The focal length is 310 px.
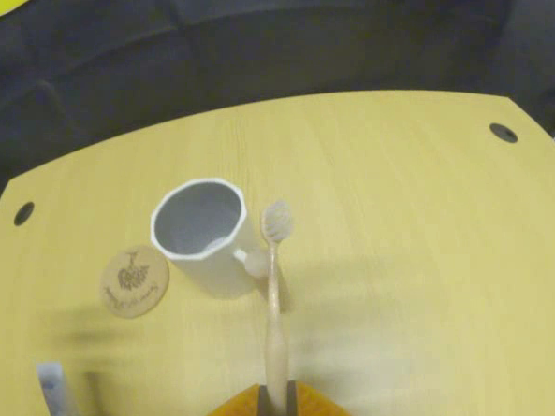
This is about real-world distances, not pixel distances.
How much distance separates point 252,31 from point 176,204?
37.7 centimetres

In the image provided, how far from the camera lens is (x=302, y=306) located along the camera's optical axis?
276 mm

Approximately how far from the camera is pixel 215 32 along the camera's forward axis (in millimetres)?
417

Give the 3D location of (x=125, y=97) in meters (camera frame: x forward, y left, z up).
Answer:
(0.494, 0.287, 0.255)

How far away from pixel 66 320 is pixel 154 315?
0.451 feet

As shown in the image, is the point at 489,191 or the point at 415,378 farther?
the point at 489,191

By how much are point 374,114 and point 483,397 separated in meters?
0.476

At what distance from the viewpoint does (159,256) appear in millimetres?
327

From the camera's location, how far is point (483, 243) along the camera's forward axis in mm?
291

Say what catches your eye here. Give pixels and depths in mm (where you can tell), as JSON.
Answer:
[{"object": "toothbrush", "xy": [272, 312]}, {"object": "cup", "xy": [201, 233], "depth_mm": 302}, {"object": "coaster", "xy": [133, 281], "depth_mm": 307}]

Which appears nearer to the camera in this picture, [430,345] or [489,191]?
[430,345]

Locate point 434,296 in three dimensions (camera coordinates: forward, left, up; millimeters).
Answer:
(261, -161, -96)

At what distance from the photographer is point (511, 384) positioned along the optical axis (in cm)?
18.1

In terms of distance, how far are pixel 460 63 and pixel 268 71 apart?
40.0 centimetres

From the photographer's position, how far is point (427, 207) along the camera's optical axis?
1.095 feet

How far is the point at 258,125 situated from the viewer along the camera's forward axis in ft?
1.558

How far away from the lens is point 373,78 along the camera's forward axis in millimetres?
515

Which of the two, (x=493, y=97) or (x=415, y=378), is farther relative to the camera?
(x=493, y=97)
